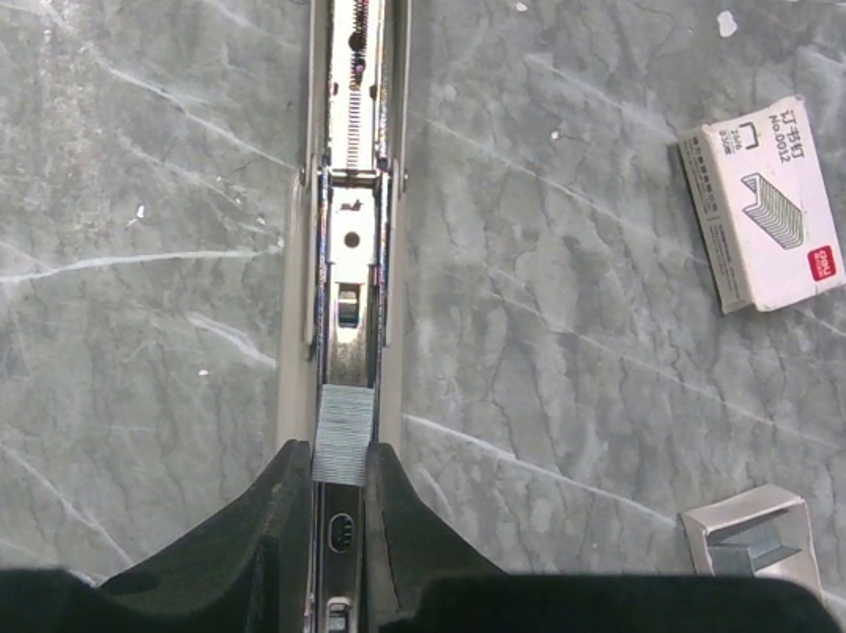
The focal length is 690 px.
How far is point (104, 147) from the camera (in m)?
0.18
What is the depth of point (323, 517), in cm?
15.8
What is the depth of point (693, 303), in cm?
20.1
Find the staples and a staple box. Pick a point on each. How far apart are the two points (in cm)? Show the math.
Staples: at (344, 436), depth: about 15.7 cm
Staple box: at (766, 200), depth: about 18.2 cm
Gap in the image plane: about 12.8 cm
Depth gap = 18.2 - 15.7 = 2.5 cm
Distance = sqrt(gap in the image plane^2 + depth gap^2) = sqrt(12.8^2 + 2.5^2) = 13.0 cm
